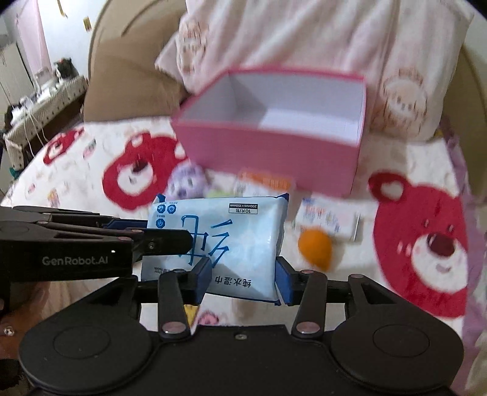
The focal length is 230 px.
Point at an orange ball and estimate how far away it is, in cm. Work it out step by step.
Pixel: (315, 248)
Endpoints: (315, 228), (315, 266)
Size in pixels = 266 - 228 = 38 px
Actual size: about 4.5 cm
Depth = focal length * actual size / size in pixels = 230 * 4.5 / 38 = 27.2 cm
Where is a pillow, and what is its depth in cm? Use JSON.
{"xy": [304, 37], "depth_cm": 31.8}
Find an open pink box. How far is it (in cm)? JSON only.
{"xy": [267, 152], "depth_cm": 28.6}
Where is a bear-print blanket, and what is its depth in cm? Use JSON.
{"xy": [419, 243], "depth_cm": 23.0}
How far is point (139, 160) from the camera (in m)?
0.462
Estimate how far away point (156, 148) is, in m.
0.474
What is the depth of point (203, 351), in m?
0.049
